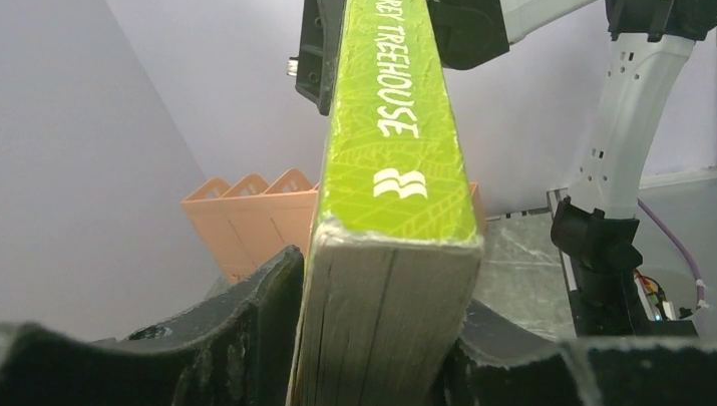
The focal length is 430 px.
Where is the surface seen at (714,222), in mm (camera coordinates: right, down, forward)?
(520, 28, 610)

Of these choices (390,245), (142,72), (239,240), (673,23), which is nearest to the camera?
(390,245)

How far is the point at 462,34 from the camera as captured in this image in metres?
0.331

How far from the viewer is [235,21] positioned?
78.4cm

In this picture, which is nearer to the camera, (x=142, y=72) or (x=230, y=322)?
(x=230, y=322)

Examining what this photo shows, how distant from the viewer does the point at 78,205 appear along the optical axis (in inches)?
28.34

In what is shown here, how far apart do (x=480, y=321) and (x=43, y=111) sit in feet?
2.701

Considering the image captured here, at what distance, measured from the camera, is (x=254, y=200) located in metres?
0.553

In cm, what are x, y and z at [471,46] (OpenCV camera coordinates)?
(8.9, -12.3, 33.8)

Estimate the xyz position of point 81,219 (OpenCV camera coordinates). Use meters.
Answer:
(-0.456, 0.027, 0.720)

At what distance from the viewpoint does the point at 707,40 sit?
62.5cm

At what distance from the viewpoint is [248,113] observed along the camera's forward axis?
88.0 centimetres

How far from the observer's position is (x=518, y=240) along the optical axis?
2.394ft

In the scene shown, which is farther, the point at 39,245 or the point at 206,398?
the point at 39,245

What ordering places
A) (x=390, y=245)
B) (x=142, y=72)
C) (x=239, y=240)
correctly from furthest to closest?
(x=142, y=72) → (x=239, y=240) → (x=390, y=245)

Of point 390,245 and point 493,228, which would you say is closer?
point 390,245

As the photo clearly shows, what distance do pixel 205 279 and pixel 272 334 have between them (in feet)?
2.963

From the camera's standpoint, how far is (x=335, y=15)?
233mm

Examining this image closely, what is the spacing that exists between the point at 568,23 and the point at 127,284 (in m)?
0.852

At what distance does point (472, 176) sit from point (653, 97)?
413 mm

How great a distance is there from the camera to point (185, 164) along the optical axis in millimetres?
950

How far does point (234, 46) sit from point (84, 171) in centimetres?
34.0
